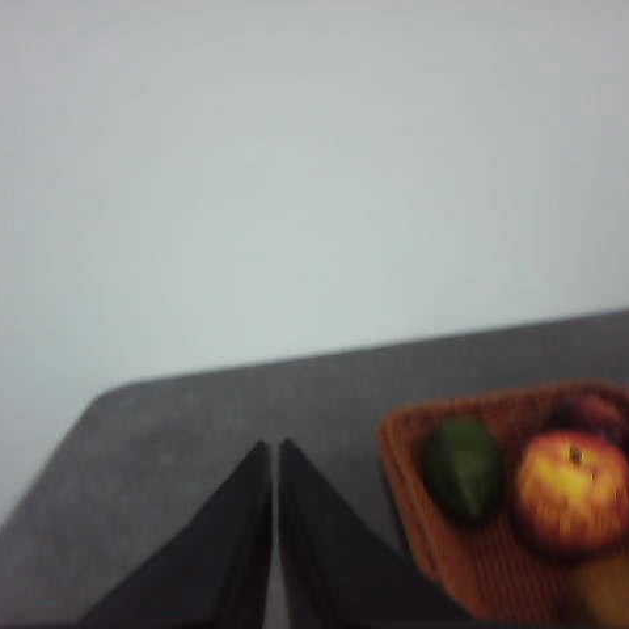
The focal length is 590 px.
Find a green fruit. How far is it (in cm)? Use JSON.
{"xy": [464, 468], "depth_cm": 40.0}
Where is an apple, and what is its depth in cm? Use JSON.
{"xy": [571, 493], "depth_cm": 34.2}
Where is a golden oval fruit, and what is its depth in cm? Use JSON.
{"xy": [621, 592], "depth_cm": 28.2}
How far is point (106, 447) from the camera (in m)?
0.634
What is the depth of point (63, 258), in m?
0.720
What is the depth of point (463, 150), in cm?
68.9
